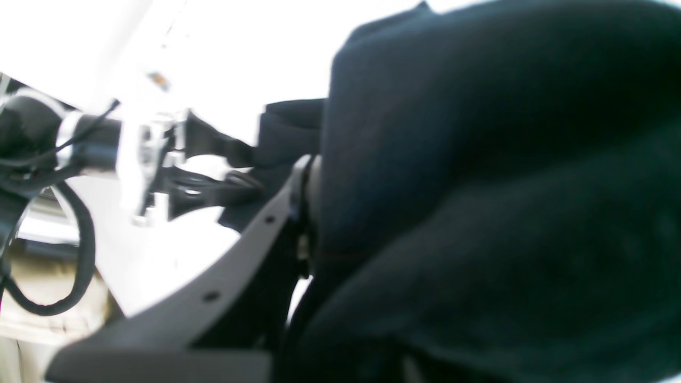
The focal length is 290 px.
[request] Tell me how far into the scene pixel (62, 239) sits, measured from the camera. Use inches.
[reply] 31.6 inches.
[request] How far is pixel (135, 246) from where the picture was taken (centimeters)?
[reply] 42.6 centimeters.
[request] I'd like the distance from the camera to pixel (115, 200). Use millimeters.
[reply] 462 millimeters.
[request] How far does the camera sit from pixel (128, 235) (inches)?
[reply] 17.2 inches.
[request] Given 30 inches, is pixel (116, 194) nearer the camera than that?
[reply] Yes.
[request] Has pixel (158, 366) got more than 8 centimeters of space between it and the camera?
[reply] No.
